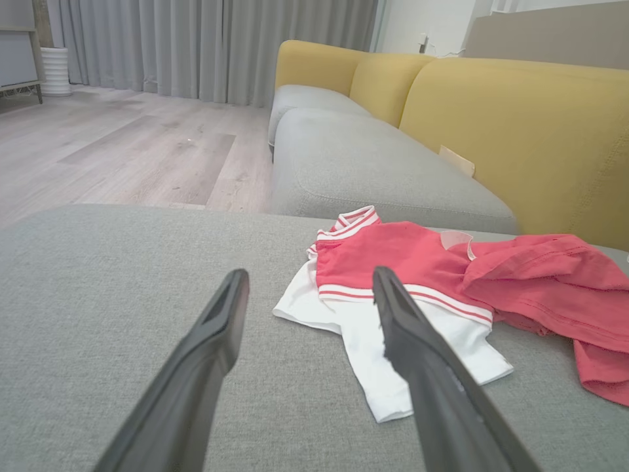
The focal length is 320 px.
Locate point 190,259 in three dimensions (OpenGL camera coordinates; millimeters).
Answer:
(-128, -25, -328)

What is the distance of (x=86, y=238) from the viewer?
34.5 cm

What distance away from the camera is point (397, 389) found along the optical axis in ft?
0.735

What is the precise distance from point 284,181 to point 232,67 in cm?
314.7

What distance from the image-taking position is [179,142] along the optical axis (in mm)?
1965

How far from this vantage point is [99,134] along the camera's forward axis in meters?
1.872

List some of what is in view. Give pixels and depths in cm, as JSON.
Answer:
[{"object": "garment", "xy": [413, 261], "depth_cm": 32.2}, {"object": "yellow backrest", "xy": [544, 131], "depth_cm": 77.6}]

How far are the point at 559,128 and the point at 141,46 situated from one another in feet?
12.286

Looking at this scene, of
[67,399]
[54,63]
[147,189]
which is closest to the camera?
[67,399]

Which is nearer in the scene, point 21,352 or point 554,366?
point 21,352

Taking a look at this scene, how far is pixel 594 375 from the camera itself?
0.251 m

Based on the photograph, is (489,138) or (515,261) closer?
(515,261)

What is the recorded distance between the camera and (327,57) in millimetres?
2641

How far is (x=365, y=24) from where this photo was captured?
3365 millimetres

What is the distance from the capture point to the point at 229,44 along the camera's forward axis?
3.290m

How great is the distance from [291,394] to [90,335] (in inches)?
6.18

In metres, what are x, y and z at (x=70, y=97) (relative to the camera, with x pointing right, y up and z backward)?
(-2.082, 1.188, -2.668)

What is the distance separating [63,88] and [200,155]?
1867 millimetres
